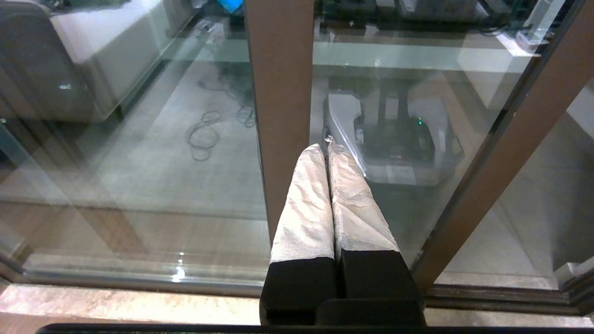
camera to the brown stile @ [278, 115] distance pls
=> 18.8in
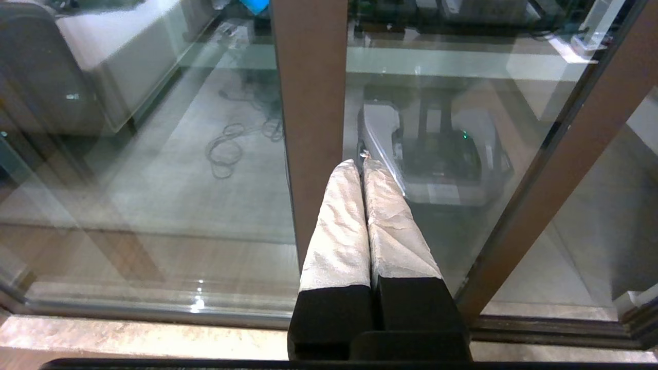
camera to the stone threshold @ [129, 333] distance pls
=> 44.4in
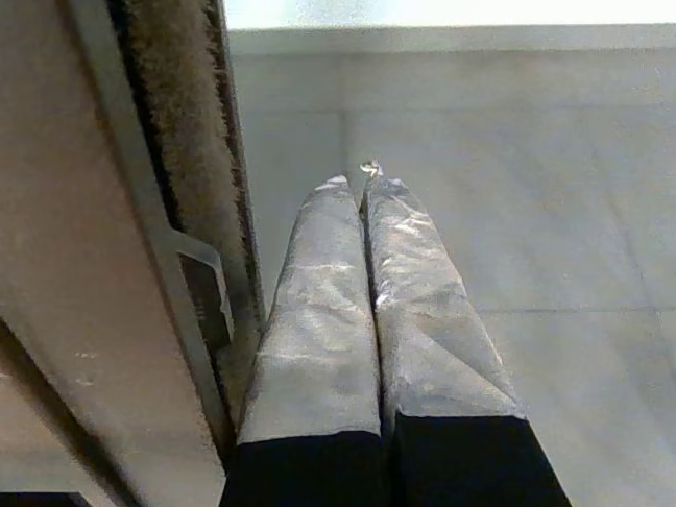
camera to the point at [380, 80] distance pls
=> 69.5in
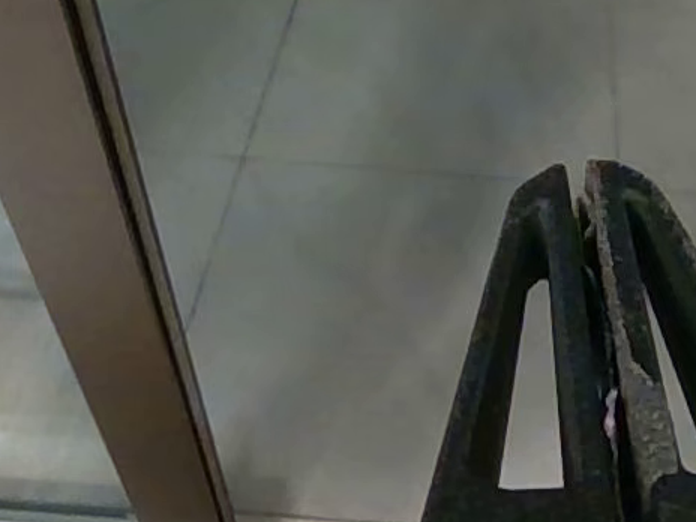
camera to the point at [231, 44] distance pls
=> 68.1in
